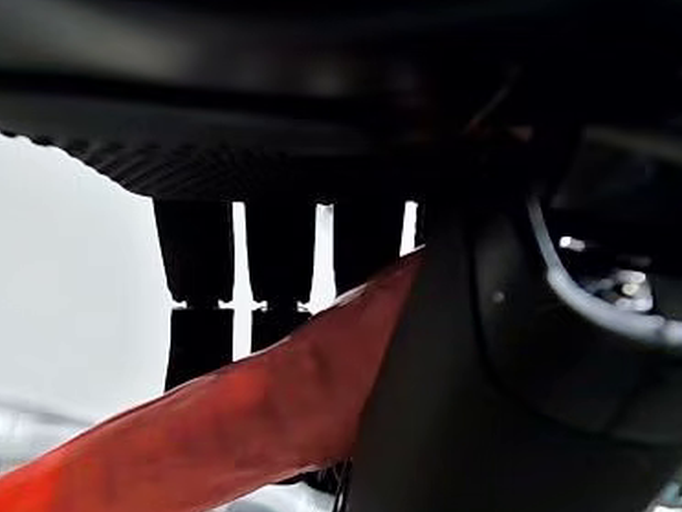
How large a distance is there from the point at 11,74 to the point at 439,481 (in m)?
0.061

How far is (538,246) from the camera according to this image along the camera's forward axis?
0.054m

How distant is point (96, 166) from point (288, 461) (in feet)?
0.172

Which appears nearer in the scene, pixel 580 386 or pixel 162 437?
pixel 580 386

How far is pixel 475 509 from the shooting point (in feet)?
0.206

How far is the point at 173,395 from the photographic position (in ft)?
0.315

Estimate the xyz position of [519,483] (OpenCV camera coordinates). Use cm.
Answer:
(2.0, 2.5, 6.0)

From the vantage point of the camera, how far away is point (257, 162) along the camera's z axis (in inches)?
2.67

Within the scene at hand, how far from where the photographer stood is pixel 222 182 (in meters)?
0.078

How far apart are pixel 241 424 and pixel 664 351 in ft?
0.205

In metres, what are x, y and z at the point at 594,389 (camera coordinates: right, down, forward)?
(0.024, 0.013, 0.053)

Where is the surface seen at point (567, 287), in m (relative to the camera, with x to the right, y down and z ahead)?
(0.021, 0.003, 0.052)

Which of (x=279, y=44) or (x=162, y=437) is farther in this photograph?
(x=162, y=437)

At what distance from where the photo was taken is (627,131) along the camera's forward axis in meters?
0.057

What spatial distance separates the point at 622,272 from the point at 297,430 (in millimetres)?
52

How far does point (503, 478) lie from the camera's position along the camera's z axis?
60mm

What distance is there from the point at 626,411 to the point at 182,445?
0.067 meters

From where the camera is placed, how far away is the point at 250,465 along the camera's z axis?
0.088m

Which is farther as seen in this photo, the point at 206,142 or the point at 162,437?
the point at 162,437

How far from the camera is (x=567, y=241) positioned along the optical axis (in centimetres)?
5.8

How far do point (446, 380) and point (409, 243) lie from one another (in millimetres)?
57
